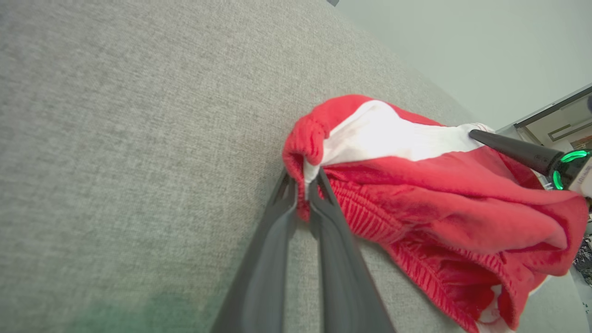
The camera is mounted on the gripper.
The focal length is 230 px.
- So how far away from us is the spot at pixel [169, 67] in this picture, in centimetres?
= 10.8
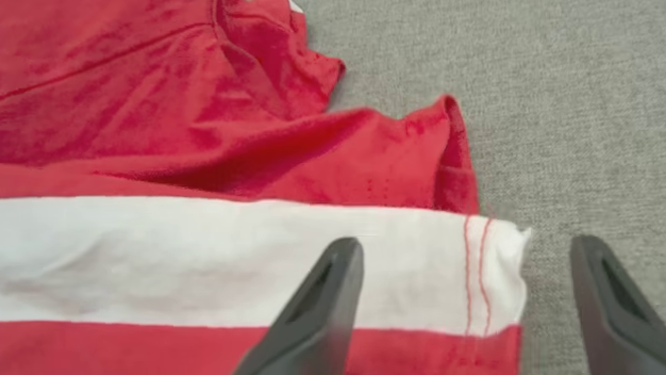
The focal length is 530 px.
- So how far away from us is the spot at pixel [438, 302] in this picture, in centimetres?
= 10.6
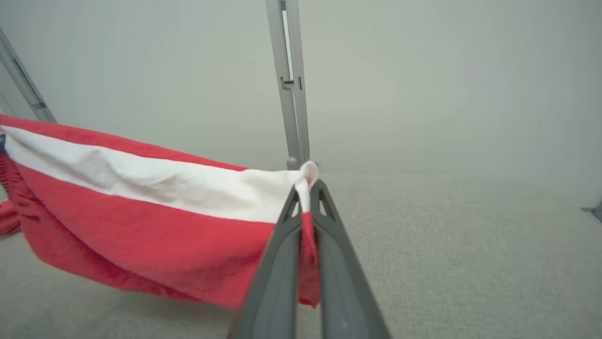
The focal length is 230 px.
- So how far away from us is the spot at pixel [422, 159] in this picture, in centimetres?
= 70.4
